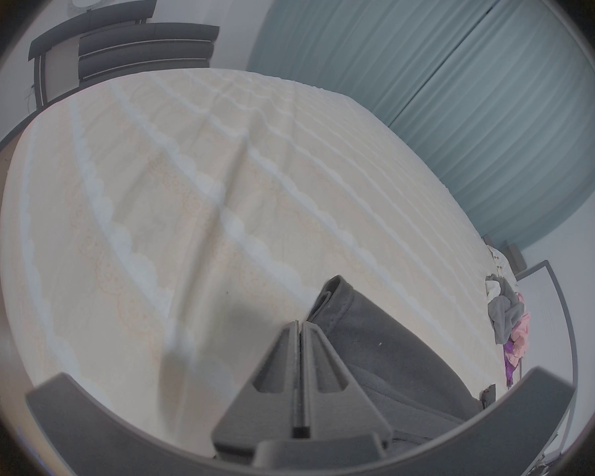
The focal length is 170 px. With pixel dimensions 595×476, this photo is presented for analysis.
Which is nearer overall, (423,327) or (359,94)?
(423,327)

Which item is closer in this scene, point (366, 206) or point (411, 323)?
point (411, 323)

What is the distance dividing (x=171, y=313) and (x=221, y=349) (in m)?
0.035

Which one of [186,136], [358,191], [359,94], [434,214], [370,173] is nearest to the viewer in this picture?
[186,136]

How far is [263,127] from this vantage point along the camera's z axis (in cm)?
21.7

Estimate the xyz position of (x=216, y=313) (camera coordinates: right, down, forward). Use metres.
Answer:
(-0.049, 0.045, 0.092)

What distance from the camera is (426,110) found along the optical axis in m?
0.892

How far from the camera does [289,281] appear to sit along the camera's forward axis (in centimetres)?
12.4

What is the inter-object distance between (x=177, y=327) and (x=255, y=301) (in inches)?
1.96

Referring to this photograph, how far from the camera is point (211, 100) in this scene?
0.209m

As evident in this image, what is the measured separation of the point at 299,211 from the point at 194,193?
0.094 meters

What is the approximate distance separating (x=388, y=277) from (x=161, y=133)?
29.1cm

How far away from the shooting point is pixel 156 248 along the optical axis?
92 millimetres

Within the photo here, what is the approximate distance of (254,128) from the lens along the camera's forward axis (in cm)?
20.4

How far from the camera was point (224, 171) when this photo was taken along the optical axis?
0.477 feet

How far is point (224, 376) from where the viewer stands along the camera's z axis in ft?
0.248

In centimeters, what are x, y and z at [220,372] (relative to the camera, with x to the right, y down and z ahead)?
(-4.3, 7.6, 7.6)

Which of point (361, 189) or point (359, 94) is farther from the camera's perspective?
point (359, 94)

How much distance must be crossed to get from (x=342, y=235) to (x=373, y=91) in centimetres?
154.8

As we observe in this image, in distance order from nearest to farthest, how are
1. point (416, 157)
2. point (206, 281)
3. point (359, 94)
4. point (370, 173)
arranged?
point (206, 281), point (370, 173), point (416, 157), point (359, 94)

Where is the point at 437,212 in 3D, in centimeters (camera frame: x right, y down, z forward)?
(41.0, -7.4, 41.0)

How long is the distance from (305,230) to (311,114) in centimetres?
32.9

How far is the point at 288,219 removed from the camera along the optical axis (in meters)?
0.152
